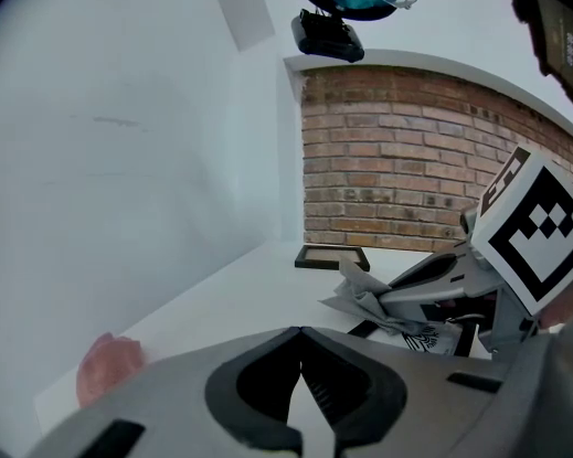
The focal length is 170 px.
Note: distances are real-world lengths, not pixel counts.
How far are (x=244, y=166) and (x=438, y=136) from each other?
2.416ft

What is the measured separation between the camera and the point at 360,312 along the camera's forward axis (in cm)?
16.4

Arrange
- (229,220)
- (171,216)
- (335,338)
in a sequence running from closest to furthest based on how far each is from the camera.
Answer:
(335,338) < (171,216) < (229,220)

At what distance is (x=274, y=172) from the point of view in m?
0.505

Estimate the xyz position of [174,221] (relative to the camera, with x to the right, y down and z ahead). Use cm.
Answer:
(-24.1, -2.1, 32.9)

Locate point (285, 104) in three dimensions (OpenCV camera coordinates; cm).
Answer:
(-1.0, -43.8, 51.9)

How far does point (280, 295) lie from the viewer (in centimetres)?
23.9

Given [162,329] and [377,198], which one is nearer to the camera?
[162,329]

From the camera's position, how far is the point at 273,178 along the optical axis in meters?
0.509

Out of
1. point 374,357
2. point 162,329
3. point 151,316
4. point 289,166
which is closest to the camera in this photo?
point 374,357

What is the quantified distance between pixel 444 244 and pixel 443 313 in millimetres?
671

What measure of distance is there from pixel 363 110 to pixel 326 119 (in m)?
0.152

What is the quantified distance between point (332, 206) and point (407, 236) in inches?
13.05

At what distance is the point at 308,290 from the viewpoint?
0.248 m

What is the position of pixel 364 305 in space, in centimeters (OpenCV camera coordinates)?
(8.5, 8.2, 15.6)

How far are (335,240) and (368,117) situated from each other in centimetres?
51.5

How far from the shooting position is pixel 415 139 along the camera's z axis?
0.496 m

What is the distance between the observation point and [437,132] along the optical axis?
456 millimetres

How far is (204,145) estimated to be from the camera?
0.399 meters

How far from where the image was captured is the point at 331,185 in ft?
2.116

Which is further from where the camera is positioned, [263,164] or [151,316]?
[263,164]

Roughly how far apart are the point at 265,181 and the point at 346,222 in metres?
0.356

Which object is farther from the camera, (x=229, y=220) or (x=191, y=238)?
(x=229, y=220)
